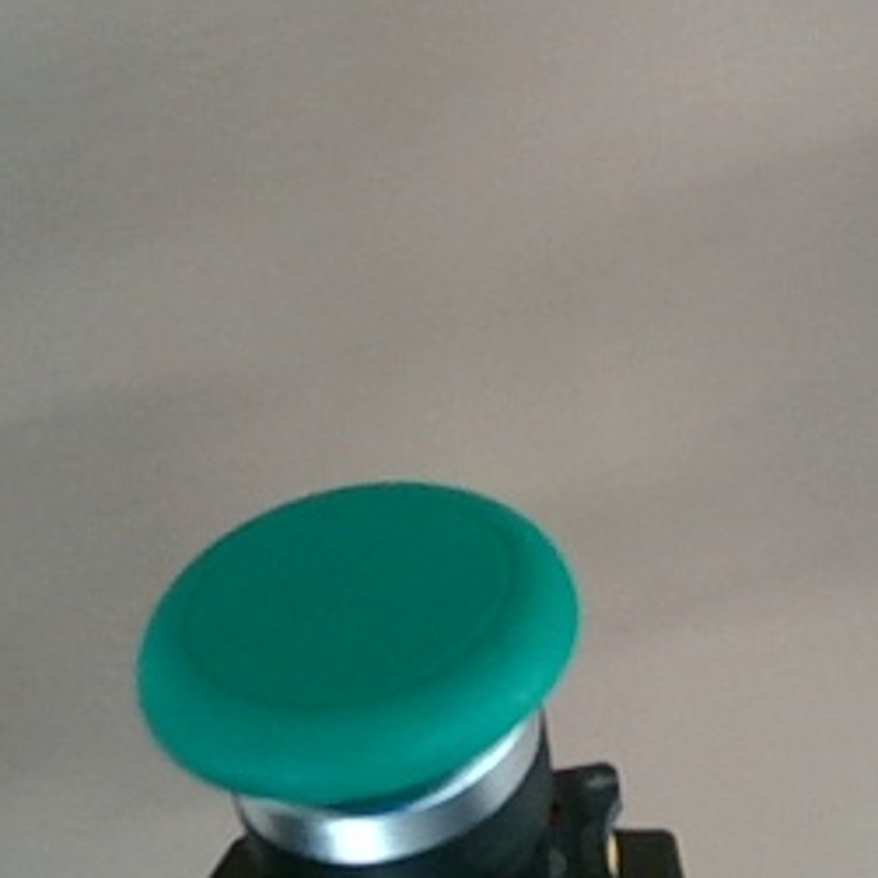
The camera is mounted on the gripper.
Query: Please report the distance between the lens and the green-capped button located at (x=358, y=641). Use a full sentence.
Result: In this image, the depth of the green-capped button located at (x=358, y=641) is roughly 117 mm.
Query: Width across the green-capped button located at (x=358, y=641), please. Use a full sentence.
Result: The green-capped button located at (x=358, y=641) is roughly 39 mm across.
